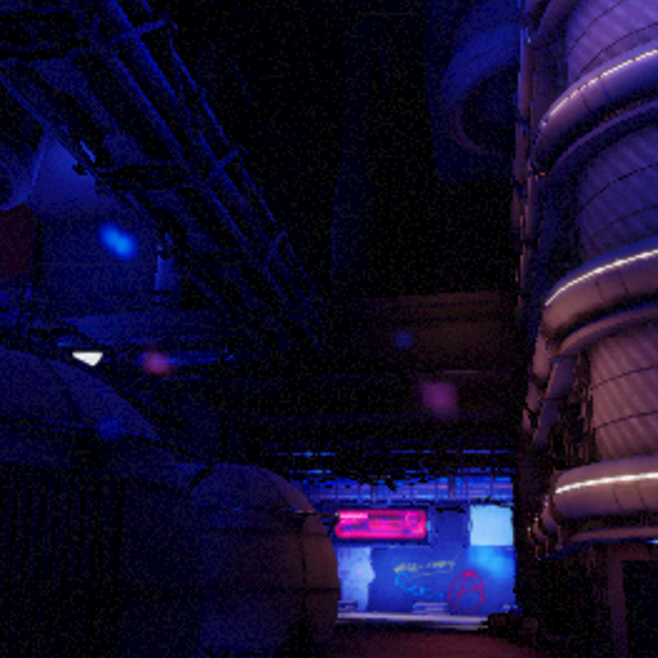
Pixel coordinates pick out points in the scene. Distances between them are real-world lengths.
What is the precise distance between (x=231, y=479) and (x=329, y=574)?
12.4 ft

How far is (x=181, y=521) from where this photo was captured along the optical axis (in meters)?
11.4

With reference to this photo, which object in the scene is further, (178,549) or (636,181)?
(636,181)

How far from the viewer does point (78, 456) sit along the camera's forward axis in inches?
400

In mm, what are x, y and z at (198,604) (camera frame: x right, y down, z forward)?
(-1965, 4131, 11582)

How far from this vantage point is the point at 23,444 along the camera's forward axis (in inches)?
384

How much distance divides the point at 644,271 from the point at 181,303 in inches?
1081

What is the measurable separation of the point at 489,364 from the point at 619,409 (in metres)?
17.3

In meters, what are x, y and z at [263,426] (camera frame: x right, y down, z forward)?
(-3.38, 5.02, 39.78)

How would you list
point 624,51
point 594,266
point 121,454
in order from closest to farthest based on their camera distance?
point 121,454
point 594,266
point 624,51

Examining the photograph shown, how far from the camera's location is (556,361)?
69.5ft

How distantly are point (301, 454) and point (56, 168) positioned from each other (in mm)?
20835

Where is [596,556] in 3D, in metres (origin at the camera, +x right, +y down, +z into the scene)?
(6.17, 5.37, 18.79)

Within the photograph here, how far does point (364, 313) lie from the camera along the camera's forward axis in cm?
3818

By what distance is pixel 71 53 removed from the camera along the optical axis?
1408cm

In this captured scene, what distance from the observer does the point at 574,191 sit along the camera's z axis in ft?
71.0

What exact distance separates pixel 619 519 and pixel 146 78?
13.5 m

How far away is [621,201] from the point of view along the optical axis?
64.3 feet

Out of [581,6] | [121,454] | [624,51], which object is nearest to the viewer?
[121,454]

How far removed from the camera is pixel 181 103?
17.1m

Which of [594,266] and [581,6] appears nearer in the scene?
[594,266]

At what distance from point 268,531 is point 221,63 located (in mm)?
36920

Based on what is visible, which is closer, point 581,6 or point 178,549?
point 178,549
